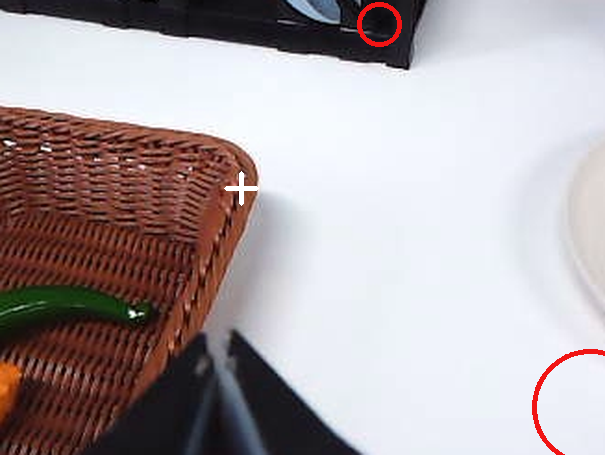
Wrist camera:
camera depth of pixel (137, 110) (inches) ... 22.1
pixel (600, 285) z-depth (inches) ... 16.8
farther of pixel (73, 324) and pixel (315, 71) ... pixel (315, 71)
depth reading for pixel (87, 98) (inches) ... 22.5
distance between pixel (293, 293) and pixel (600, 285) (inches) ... 6.0
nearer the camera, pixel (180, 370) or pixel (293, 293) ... pixel (180, 370)
